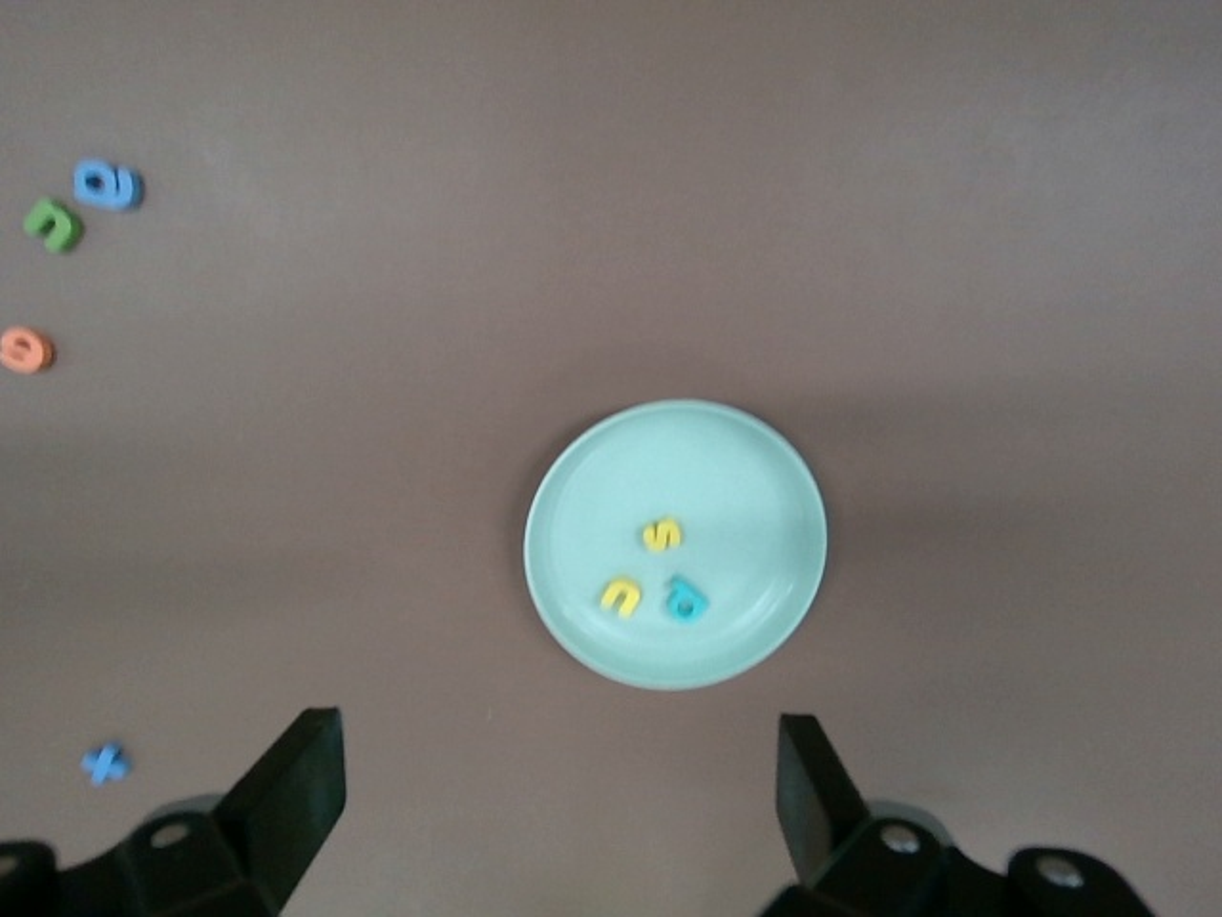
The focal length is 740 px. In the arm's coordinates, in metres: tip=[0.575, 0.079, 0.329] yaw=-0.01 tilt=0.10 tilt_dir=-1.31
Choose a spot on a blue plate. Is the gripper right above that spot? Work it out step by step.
Blue plate: at (701, 467)
Where the gripper would land: (580, 453)
Gap right in the picture ≈ 0.080 m
Gap up in the picture ≈ -0.014 m
Picture right, in the arm's axes = (cos(yaw), sin(yaw)) = (cos(-0.01), sin(-0.01)) = (1.000, -0.010)
Picture up, in the arm's axes = (-sin(yaw), cos(yaw)) = (0.010, 1.000)
Move = gap right · picture right + gap up · picture up = 0.080 · (1.000, -0.010) + (-0.014) · (0.010, 1.000) = (0.080, -0.015) m
New position = tip + move = (0.575, 0.079) + (0.080, -0.015) = (0.655, 0.064) m
Distance to move = √(0.080² + (-0.015)²) = 0.081 m
Lined up (within 0.02 m)? 0.081 ≥ 0.02, so no
